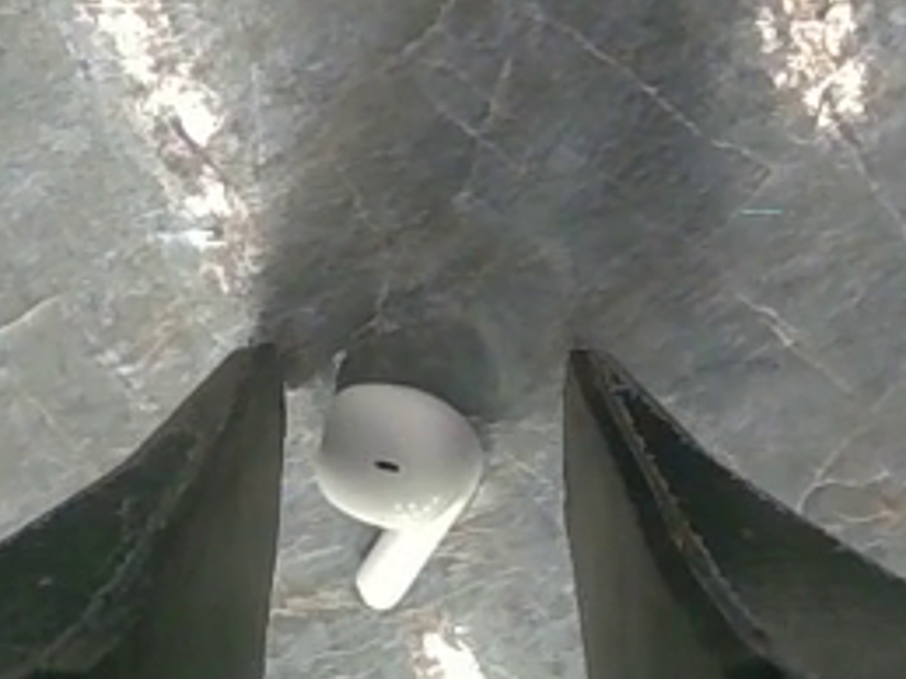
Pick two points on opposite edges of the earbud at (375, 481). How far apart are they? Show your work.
Real size ≈ 1.8 cm
Opposite edges: (323, 445), (446, 531)
Apparent size = sqrt((446 - 323)^2 + (531 - 445)^2) = 150 px
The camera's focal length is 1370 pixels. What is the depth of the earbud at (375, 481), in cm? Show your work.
Depth = focal length * real size / apparent size = 1370 * 1.8 / 150 = 16.4 cm
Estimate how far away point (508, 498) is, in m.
0.160
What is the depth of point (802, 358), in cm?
15.0
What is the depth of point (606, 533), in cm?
11.0
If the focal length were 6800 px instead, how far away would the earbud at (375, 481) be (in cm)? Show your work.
Depth = focal length * real size / apparent size = 6800 * 1.8 / 150 = 81.6 cm
